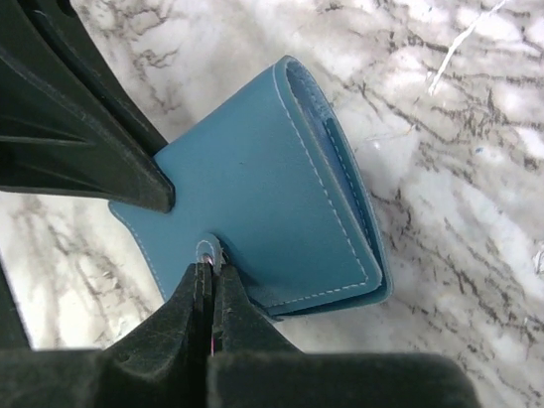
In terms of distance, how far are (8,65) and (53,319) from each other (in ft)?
0.641

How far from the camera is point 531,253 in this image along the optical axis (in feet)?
0.499

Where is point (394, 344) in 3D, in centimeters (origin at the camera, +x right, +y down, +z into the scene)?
(4.7, 5.5, 17.0)

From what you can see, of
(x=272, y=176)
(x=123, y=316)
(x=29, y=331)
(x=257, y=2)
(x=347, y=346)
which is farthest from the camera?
(x=29, y=331)

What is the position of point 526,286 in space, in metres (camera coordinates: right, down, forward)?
(0.085, 0.028, 0.152)

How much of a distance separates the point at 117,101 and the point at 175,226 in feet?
0.169

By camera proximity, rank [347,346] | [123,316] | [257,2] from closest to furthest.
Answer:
1. [347,346]
2. [257,2]
3. [123,316]

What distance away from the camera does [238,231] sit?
146 millimetres

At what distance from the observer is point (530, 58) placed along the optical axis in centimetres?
15.8

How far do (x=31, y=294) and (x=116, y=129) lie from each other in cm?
20.6

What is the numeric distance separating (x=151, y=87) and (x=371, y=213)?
0.164m

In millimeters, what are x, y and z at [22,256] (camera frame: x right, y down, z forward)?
(-187, 39, 303)

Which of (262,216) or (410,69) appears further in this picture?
(410,69)

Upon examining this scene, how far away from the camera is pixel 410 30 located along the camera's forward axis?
18.0 centimetres

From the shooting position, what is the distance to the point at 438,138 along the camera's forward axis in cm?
17.0

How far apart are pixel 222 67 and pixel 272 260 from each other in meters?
0.125

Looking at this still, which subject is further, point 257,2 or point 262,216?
point 257,2

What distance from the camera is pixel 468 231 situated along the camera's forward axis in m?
0.162

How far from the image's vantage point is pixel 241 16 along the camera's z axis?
22.2 centimetres

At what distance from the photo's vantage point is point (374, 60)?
0.609ft

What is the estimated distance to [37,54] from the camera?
0.446 feet

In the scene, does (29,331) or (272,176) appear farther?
(29,331)
